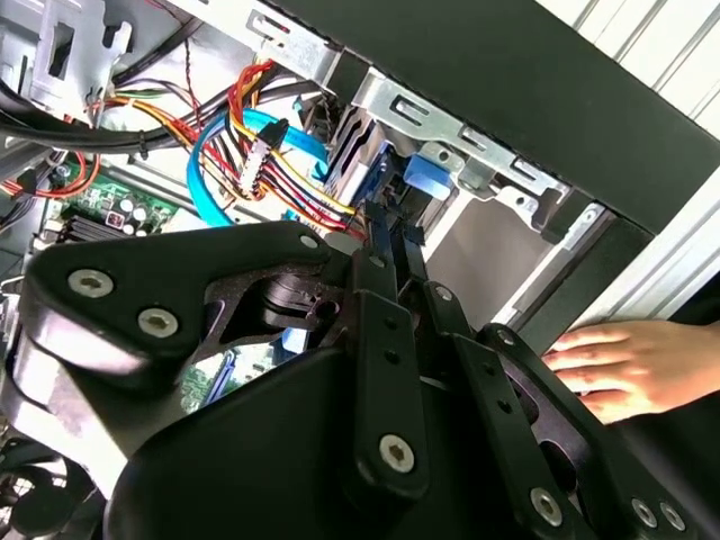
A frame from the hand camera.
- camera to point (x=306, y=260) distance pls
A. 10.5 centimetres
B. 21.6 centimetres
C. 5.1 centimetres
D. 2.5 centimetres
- A
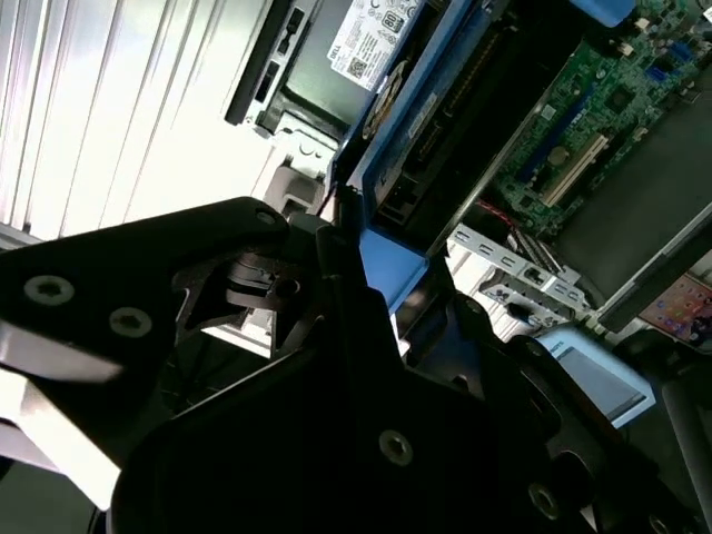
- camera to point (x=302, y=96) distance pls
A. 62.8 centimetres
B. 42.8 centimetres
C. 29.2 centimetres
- C
